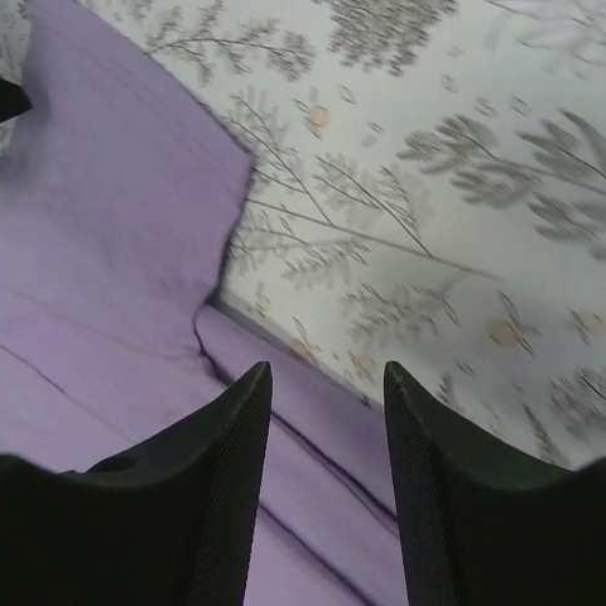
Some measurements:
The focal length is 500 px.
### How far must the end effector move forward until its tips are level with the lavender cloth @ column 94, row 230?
127 mm

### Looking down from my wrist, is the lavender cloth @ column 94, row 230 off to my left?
yes

